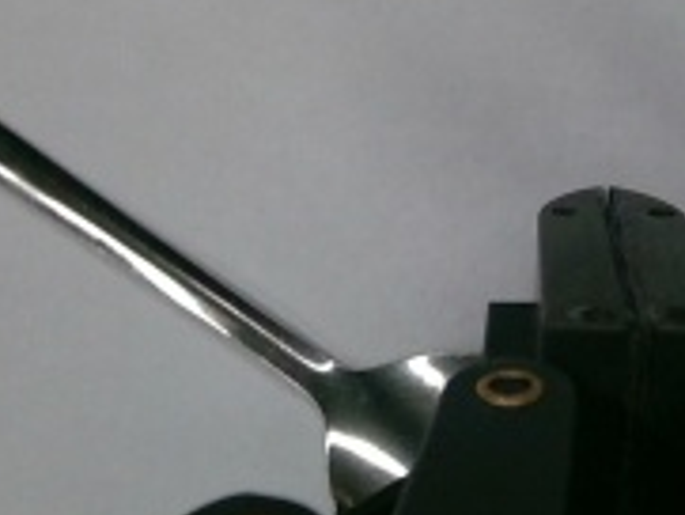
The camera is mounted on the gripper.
<question>What's the z-distance of the spot at pixel x=319, y=471 from the camera, in centimeters? Answer in a sentence.</question>
<answer>The camera is 10.5 centimeters from the spot at pixel x=319, y=471.</answer>
<question>Give me the range from the camera to the spoon located at x=62, y=195. (Unit: centimeters) Answer in a sentence.</question>
<answer>The depth is 13.8 centimeters.</answer>
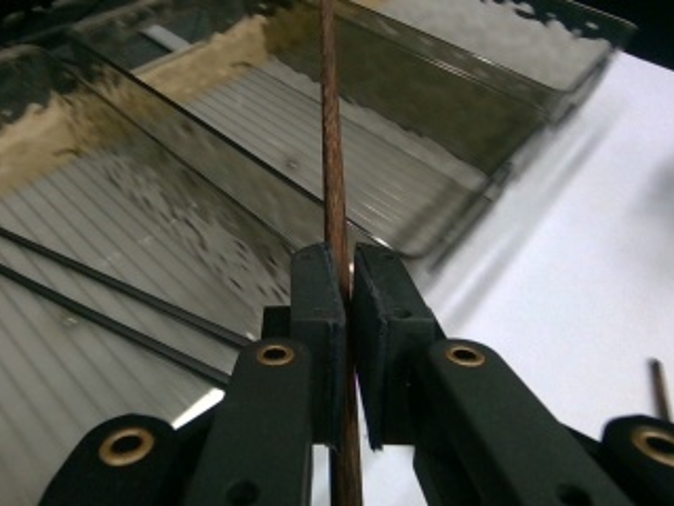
<question>What's the z-distance of the spot at pixel x=243, y=243 from the camera, in centimeters? Answer in a sentence.</question>
<answer>The camera is 21.3 centimeters from the spot at pixel x=243, y=243.</answer>
<question>Give me the range from the camera to the spot at pixel x=127, y=321. (Unit: centimeters) Answer in a sentence.</question>
<answer>The depth is 23.2 centimeters.</answer>
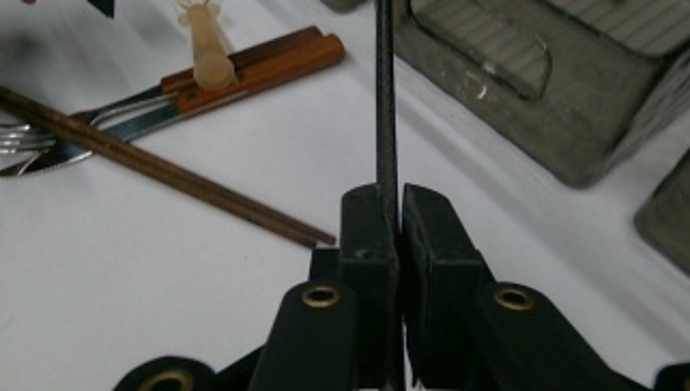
<question>What's the z-distance of the spot at pixel x=609, y=183 from the camera, in centimeters? Answer in a sentence.</question>
<answer>The camera is 20.8 centimeters from the spot at pixel x=609, y=183.</answer>
<question>Give me the range from the camera to the spot at pixel x=196, y=187. (Unit: centimeters) Answer in a sentence.</question>
<answer>The depth is 22.7 centimeters.</answer>
